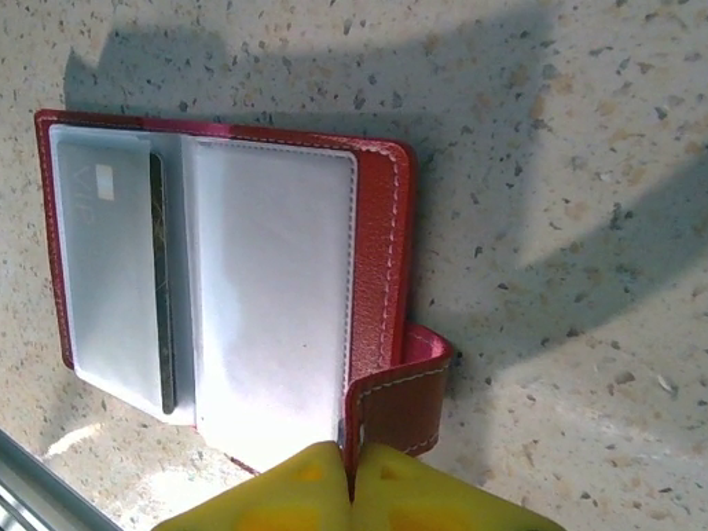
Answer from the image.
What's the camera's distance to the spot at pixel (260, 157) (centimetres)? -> Along the camera's viewing axis, the spot at pixel (260, 157) is 13.5 cm out.
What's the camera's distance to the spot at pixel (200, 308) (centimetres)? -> Along the camera's viewing axis, the spot at pixel (200, 308) is 16.0 cm out.
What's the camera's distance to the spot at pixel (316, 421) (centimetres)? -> Along the camera's viewing axis, the spot at pixel (316, 421) is 14.2 cm out.
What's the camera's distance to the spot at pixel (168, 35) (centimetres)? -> Along the camera's viewing axis, the spot at pixel (168, 35) is 15.6 cm out.
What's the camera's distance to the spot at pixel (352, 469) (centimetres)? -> Along the camera's viewing axis, the spot at pixel (352, 469) is 8.0 cm out.
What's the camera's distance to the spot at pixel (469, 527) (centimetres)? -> Along the camera's viewing axis, the spot at pixel (469, 527) is 6.7 cm out.
